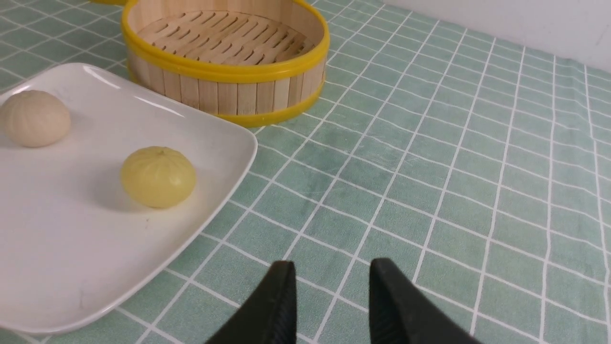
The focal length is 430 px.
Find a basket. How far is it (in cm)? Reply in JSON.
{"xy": [226, 54], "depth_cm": 49.6}
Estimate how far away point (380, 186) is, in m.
0.410
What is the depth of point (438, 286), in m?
0.334
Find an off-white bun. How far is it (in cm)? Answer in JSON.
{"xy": [35, 113], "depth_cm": 36.0}
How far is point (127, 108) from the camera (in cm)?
43.0
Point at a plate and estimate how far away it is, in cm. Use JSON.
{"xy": [89, 244], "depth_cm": 31.5}
